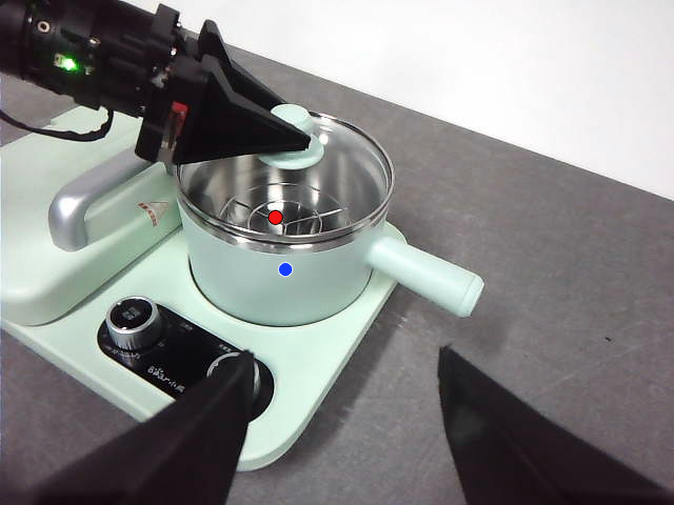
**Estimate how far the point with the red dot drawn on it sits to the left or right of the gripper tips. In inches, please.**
Left by 2.3 inches

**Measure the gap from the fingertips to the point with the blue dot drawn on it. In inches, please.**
Approximately 7.5 inches

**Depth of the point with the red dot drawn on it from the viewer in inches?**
Approximately 15.3 inches

